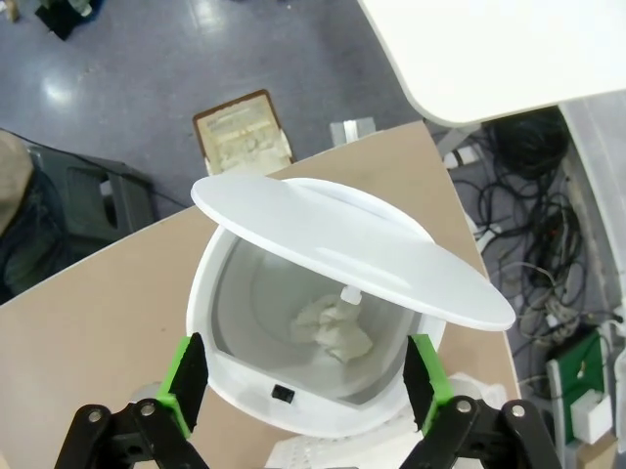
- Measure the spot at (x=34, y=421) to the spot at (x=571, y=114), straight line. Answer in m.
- 1.662 metres
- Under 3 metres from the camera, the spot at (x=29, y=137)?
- yes
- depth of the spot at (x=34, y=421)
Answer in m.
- 0.310 metres
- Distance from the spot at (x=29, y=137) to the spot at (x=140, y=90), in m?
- 0.633 metres
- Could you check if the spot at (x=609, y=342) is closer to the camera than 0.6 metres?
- no
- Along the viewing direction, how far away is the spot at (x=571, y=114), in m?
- 1.020 metres
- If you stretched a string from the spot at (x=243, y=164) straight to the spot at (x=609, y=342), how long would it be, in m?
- 1.545 metres
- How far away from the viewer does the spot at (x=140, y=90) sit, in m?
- 1.224 metres
